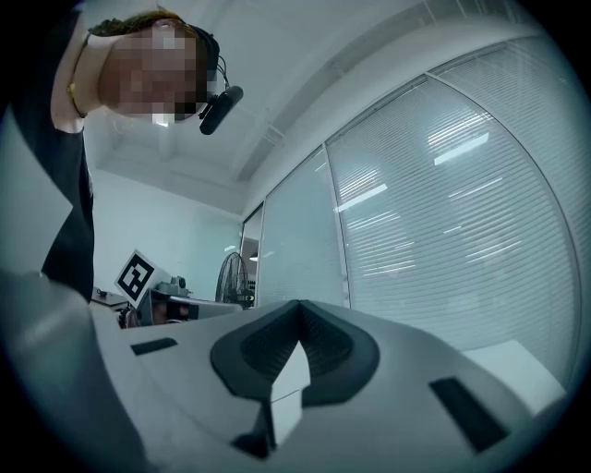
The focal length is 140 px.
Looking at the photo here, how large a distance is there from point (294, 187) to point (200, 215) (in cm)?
170.0

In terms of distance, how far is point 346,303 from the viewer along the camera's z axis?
2.135 ft

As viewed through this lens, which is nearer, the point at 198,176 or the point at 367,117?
the point at 367,117

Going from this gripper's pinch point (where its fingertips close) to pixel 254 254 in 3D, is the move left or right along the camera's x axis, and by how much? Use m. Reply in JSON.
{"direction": "left", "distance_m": 0.604}

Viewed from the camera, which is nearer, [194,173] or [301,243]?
[301,243]

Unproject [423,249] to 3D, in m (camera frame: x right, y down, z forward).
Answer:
(0.512, 0.063, 0.450)

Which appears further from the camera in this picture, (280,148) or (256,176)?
(256,176)

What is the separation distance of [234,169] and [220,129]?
790mm

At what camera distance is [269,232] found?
1504mm

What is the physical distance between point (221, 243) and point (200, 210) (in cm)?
67.2

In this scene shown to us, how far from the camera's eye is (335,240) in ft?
2.709

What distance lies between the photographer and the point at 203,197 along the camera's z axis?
2.144 metres

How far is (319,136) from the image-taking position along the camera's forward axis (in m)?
1.227

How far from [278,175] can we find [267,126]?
87.2cm

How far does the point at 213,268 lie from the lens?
1.901 m

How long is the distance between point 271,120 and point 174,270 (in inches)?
100.05

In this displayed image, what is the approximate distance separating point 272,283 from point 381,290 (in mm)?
921

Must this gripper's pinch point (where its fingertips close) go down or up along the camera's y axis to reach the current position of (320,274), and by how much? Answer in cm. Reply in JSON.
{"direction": "down", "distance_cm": 19.9}

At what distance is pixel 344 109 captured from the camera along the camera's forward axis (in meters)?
1.027

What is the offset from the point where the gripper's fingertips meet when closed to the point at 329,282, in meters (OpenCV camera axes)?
(0.195, 0.227, 0.676)

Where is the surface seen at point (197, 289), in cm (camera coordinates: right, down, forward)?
(-141.1, 78.0, 164.8)

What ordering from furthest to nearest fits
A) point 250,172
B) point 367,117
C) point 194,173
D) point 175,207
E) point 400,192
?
point 250,172, point 194,173, point 175,207, point 367,117, point 400,192

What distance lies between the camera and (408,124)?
564 mm

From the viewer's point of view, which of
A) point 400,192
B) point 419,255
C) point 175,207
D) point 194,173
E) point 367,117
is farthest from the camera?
point 194,173

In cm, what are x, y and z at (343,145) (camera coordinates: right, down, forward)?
(36.8, -71.3, 97.8)

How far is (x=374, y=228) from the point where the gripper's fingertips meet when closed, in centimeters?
68.1

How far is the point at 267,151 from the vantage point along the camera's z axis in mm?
2333
